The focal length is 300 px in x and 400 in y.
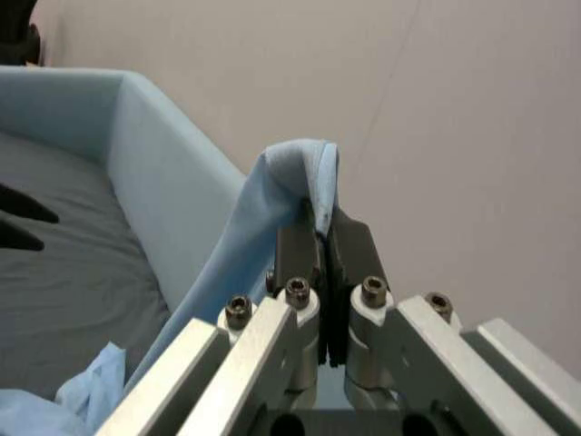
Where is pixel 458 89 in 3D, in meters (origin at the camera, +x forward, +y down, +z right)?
(0.551, -0.184, 0.322)

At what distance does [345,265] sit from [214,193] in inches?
32.06

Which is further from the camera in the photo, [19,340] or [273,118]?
[273,118]

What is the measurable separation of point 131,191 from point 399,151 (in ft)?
3.508

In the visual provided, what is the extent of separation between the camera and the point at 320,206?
0.395ft

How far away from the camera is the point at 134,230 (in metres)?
1.169

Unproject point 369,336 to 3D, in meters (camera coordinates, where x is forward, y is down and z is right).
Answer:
(0.088, 0.026, 0.024)

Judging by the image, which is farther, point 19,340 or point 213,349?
point 19,340

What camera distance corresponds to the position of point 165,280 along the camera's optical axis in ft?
3.261

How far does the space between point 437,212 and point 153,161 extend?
3.209 feet

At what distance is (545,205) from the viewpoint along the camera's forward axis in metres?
0.478

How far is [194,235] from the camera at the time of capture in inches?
36.13

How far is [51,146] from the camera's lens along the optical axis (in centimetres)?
128.4

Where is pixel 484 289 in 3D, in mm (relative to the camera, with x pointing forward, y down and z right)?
(525, 93, 353)

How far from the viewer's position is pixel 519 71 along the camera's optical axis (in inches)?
19.47

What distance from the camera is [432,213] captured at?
58.5 centimetres

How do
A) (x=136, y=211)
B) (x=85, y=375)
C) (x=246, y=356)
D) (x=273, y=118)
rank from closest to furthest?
(x=246, y=356), (x=85, y=375), (x=273, y=118), (x=136, y=211)

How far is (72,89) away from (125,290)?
80.8 centimetres

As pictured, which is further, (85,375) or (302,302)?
(85,375)

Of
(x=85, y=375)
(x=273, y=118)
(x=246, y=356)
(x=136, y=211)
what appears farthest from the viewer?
(x=136, y=211)

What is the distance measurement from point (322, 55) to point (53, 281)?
31.75 inches

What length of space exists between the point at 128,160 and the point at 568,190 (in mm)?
1388

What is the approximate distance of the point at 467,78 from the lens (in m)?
0.541
